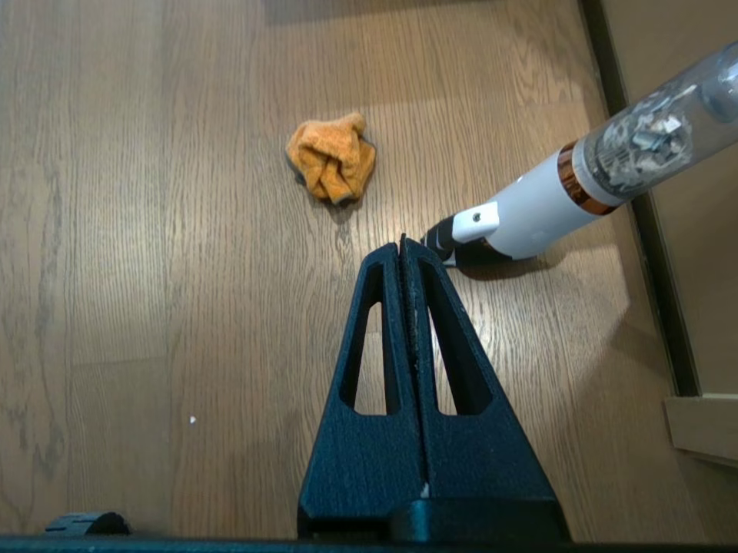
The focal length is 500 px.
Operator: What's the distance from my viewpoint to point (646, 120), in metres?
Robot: 0.392
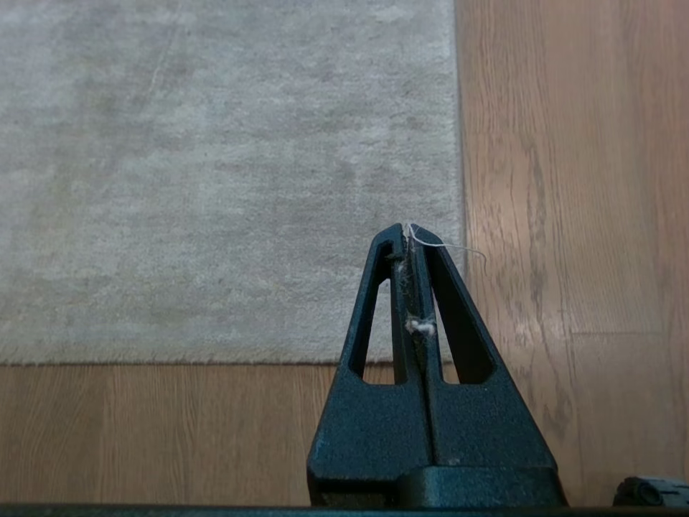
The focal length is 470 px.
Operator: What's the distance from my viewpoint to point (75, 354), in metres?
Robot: 0.664
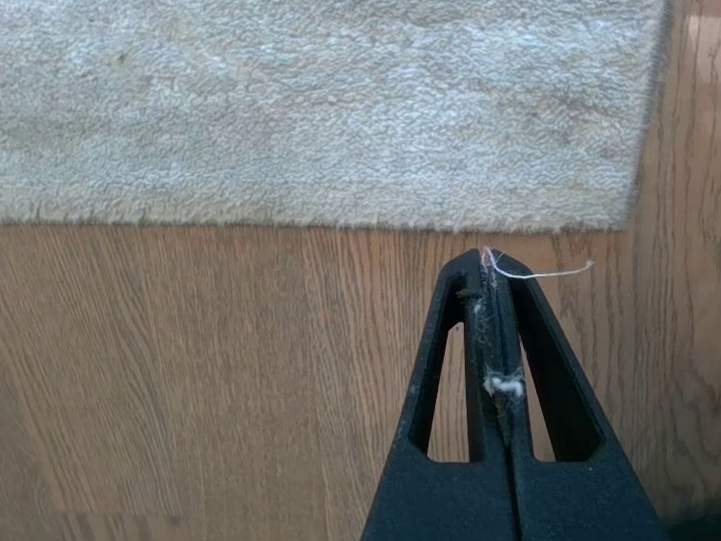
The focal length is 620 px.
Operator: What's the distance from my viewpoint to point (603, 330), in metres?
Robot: 0.455
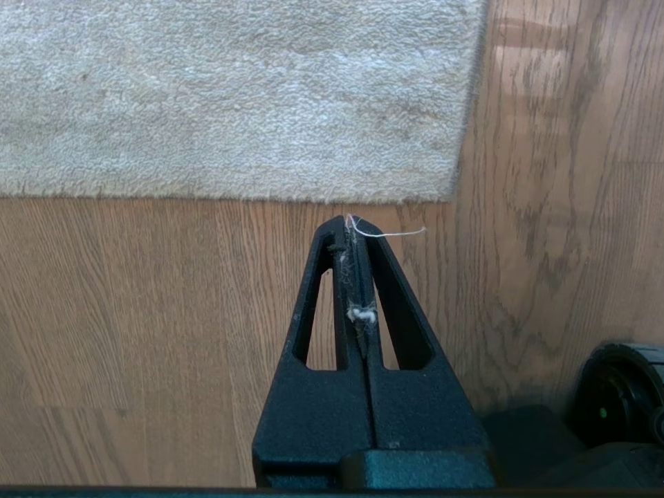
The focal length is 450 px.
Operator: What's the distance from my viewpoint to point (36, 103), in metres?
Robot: 0.399
